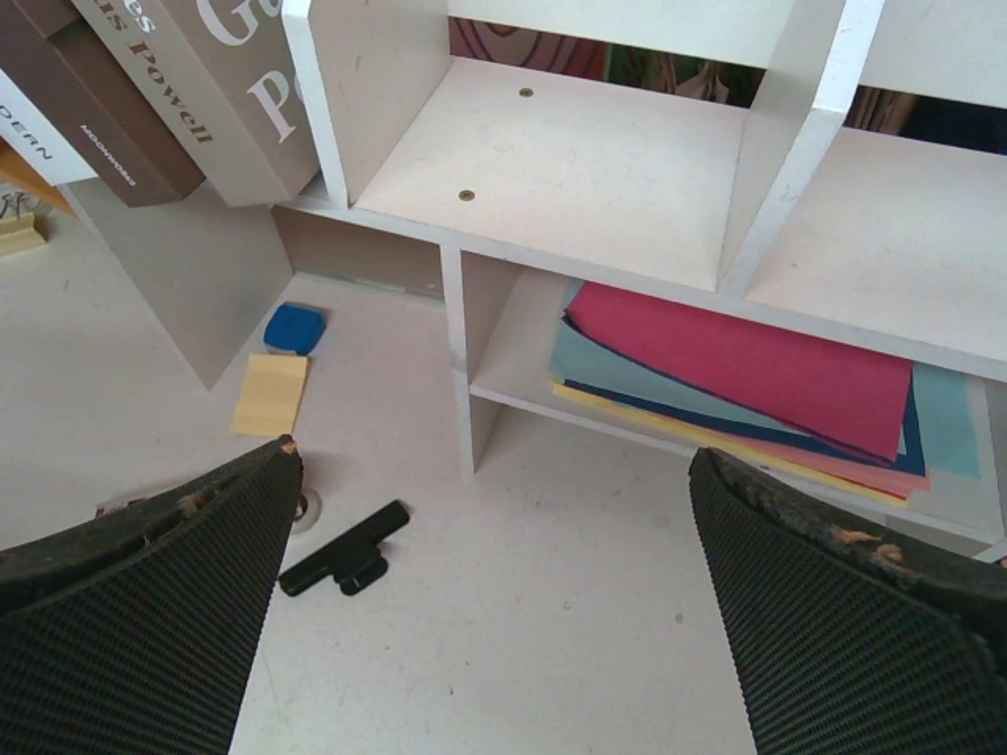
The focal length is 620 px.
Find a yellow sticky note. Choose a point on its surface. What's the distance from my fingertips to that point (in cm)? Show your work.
Where the fingertips would meet: pixel (495, 457), depth ~ 14.9 cm
Yellow sticky note: pixel (274, 378), depth ~ 53.4 cm
Forward = object depth - fingertip depth = 53.4 - 14.9 = 38.5 cm
Right of the fingertips ~ -19.4 cm
Down from the fingertips ~ -2.3 cm
Distance = sqrt(forward**2 + right**2 + down**2) = sqrt(38.5**2 + (-19.4)**2 + (-2.3)**2) = 43.2 cm
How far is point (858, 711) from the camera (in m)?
0.081
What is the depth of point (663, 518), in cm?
47.2
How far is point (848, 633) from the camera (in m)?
0.083
